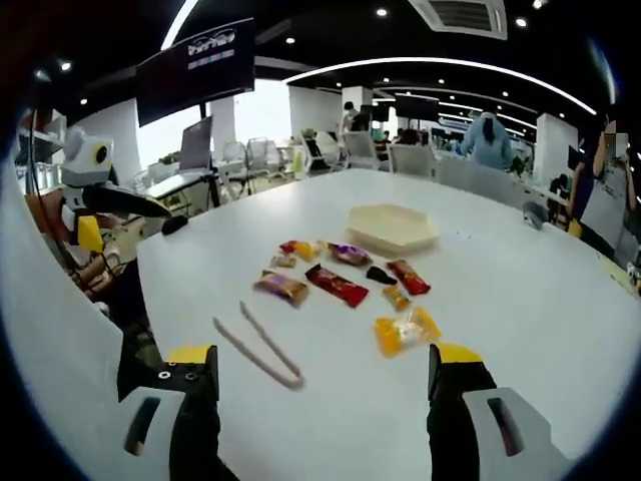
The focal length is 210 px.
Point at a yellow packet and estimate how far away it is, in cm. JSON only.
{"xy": [406, 330], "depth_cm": 21.8}
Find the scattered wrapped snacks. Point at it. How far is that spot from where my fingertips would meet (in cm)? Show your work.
Where the fingertips would meet: pixel (342, 334), depth ≈ 12.8 cm
Scattered wrapped snacks: pixel (339, 286), depth ≈ 29.5 cm
Ahead = object depth − fingertip depth = 29.5 − 12.8 = 16.7 cm
Right of the fingertips ≈ 0.9 cm
Down from the fingertips ≈ -0.2 cm
Distance = √(ahead² + right² + down²) = √(16.7² + 0.9² + (-0.2)²) = 16.7 cm
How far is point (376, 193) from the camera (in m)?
0.72
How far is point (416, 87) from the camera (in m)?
4.13
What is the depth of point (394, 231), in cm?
45.1
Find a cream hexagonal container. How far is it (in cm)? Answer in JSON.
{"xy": [392, 226], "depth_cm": 47.5}
